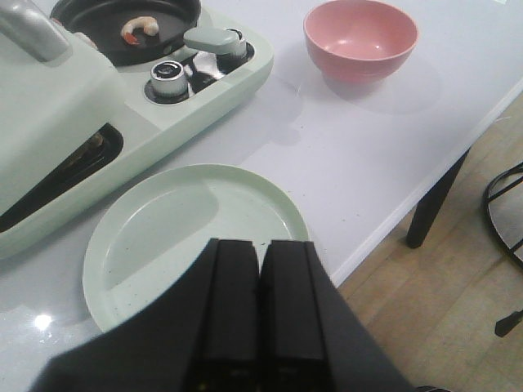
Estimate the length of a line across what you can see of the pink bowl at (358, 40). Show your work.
Physical size ≈ 13.0 cm
Edge pixels: (306, 41), (416, 41)
Size in the image = 416 − 306 = 110 px
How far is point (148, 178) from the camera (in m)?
0.375
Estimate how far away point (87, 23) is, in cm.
48.0
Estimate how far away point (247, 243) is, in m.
0.113
